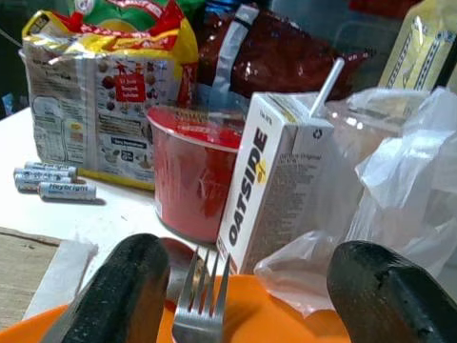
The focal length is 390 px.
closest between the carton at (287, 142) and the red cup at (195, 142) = carton
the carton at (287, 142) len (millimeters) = 96
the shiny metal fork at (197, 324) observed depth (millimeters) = 193
